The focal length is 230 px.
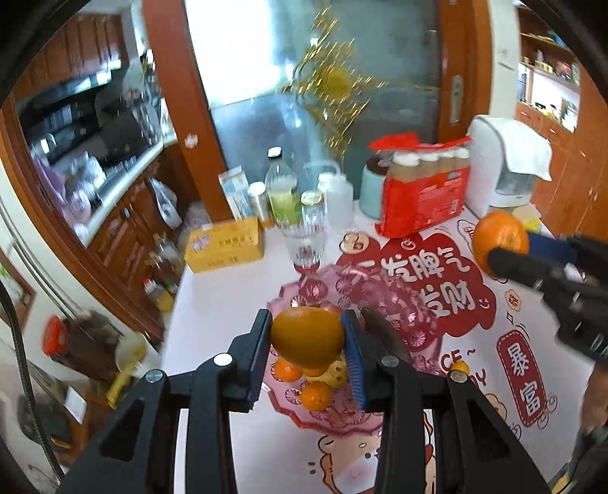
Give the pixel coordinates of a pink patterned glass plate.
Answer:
(365,293)

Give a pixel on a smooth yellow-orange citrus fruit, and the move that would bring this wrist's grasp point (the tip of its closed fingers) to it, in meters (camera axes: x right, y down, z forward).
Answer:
[307, 338], offset (0.002, 0.001, -0.031)

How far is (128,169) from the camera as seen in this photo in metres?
1.24

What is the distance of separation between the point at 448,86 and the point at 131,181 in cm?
166.6

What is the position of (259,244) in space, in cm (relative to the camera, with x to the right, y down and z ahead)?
(-9.5, -2.9, 51.1)

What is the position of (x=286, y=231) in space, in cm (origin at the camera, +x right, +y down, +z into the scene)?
(-3.7, -6.0, 53.0)

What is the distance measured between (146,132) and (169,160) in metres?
0.36

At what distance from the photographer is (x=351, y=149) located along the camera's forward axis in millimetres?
552

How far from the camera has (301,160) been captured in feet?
1.87

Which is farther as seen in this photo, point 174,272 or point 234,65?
point 174,272

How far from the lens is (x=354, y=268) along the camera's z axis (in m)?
0.39

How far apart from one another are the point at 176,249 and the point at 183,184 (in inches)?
27.56

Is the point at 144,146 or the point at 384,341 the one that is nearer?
the point at 384,341

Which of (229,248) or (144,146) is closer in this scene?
(229,248)

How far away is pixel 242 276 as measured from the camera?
49.8cm

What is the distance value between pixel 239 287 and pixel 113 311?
954mm

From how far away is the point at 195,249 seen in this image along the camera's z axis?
0.50 meters

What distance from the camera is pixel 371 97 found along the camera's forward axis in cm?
45.3

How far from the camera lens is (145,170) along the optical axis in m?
1.32
